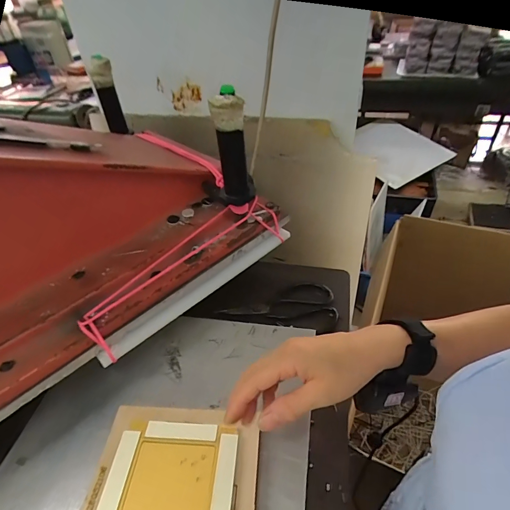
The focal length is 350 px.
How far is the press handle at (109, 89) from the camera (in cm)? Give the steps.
Endpoints: (96, 54), (118, 133)
Actual size ~ 13.7 cm
Size in the image = sqrt((118 - 96)**2 + (133 - 54)**2) = 82 px
Depth = focal length * actual size / size in the image = 350 * 13.7 / 82 = 58.5 cm
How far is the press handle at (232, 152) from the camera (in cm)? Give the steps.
Endpoints: (224, 84), (238, 206)
Actual size ~ 14.8 cm
Size in the image = sqrt((238 - 224)**2 + (206 - 84)**2) = 123 px
Depth = focal length * actual size / size in the image = 350 * 14.8 / 123 = 42.1 cm
